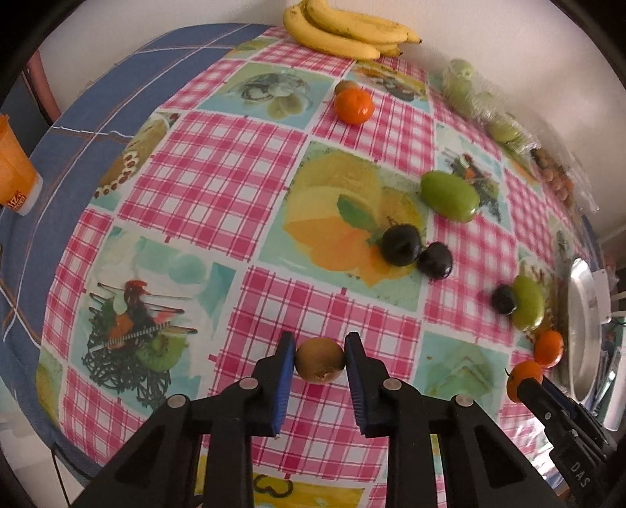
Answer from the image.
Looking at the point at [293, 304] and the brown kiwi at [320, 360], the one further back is the point at [293, 304].
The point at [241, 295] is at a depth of 13.9 cm.
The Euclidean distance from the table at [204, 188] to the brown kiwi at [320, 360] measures 14.0 cm.
